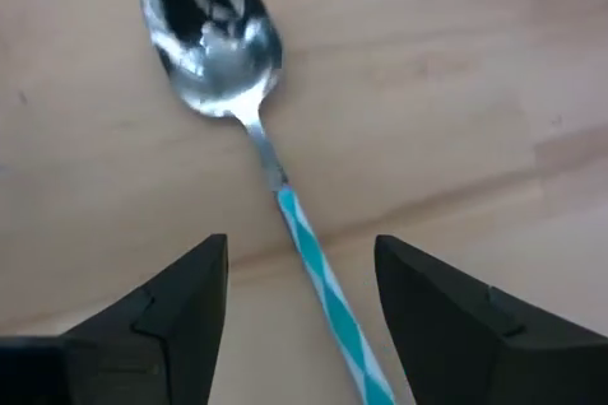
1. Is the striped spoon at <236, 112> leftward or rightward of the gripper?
left
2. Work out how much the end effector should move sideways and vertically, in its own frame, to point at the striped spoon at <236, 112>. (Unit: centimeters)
left 1.9 cm / up 3.1 cm
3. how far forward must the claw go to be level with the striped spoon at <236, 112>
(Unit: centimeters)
approx. 3.0 cm
